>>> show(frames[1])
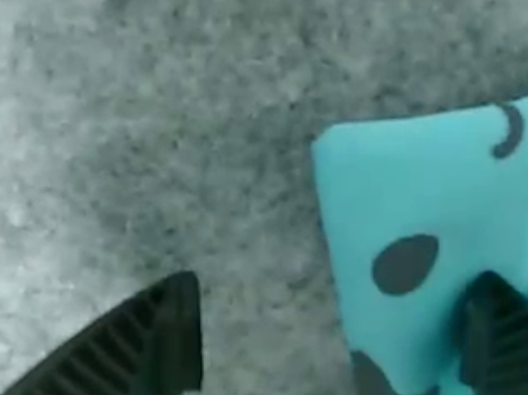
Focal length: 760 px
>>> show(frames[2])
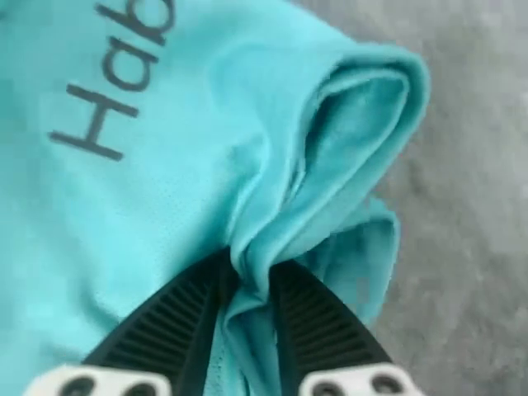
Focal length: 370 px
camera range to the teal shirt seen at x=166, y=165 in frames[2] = 125 millimetres.
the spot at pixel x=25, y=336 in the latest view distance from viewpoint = 121 millimetres.
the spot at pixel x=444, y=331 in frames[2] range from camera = 151 millimetres.
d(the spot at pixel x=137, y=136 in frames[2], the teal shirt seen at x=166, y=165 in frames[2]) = 13 millimetres.
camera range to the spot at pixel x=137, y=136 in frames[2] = 125 millimetres.
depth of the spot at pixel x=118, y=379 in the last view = 73 millimetres.
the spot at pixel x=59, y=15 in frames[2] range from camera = 118 millimetres.
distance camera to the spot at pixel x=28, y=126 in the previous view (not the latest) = 119 millimetres.
